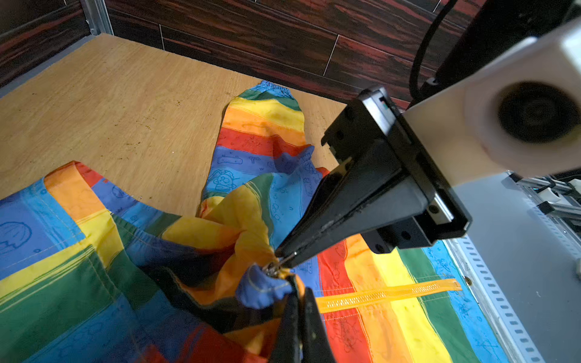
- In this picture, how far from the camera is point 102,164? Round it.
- about 29 centimetres
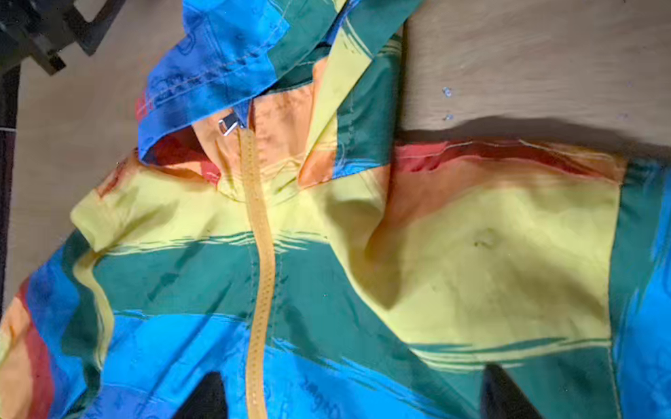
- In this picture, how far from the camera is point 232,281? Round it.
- about 31 centimetres
